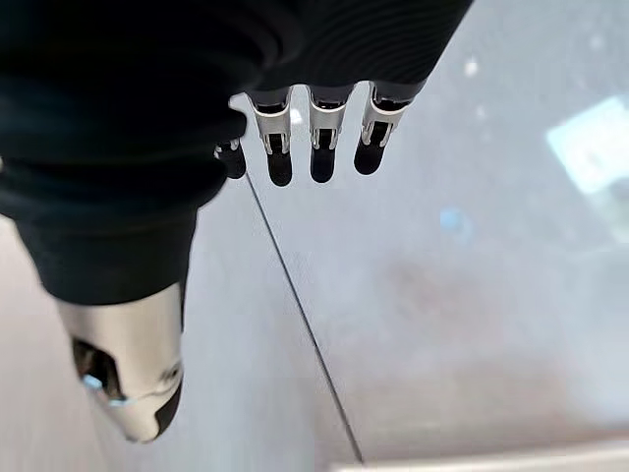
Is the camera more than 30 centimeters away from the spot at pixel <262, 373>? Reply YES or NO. YES
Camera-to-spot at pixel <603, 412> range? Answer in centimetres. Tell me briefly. 41 centimeters.
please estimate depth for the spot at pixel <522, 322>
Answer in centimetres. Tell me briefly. Looks like 47 centimeters.
